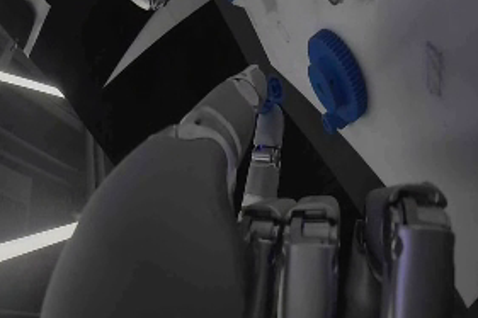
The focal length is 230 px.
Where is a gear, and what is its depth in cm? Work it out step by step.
Location: (337, 79)
Edges: (321, 31), (352, 123)
Span in pixels = √((352 - 321)² + (123 - 31)²) = 97 px
Real span ≈ 6.0 cm
Depth = focal length × real span / span in pixels = 230 × 6.0 / 97 = 14.2 cm
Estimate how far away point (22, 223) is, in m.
1.719
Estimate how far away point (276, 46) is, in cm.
28.5
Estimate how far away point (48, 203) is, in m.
2.047
